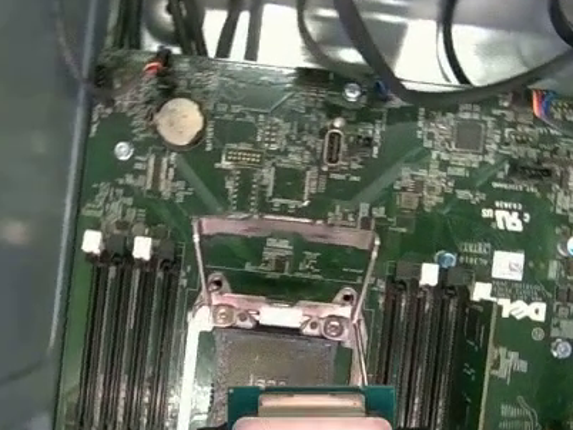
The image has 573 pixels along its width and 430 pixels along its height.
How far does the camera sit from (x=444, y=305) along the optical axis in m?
0.235

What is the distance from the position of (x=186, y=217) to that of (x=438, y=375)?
4.99 inches

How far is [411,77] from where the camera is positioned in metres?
0.258

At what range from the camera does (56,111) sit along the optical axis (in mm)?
220

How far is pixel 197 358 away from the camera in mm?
239

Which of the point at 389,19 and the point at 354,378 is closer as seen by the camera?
the point at 354,378

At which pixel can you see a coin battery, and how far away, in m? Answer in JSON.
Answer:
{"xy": [178, 121], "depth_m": 0.239}

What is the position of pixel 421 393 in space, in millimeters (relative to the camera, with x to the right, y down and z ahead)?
(57, 76, 237)

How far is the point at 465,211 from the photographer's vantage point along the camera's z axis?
24.3 centimetres

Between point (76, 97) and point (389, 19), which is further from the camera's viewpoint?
point (389, 19)

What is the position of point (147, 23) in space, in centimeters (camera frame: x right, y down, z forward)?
(-6.5, -8.9, 26.5)

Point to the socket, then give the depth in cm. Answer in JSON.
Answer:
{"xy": [275, 362], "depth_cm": 23.5}

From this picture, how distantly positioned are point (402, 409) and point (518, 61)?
164mm

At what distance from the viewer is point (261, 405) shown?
0.147 m

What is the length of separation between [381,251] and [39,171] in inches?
5.56

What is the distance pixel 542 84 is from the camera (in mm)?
257

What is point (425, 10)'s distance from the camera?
26.0 cm

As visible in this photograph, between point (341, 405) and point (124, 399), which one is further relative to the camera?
point (124, 399)

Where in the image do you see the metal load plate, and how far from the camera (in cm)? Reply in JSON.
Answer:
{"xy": [285, 258], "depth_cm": 24.3}

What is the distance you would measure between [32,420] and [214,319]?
0.278 feet
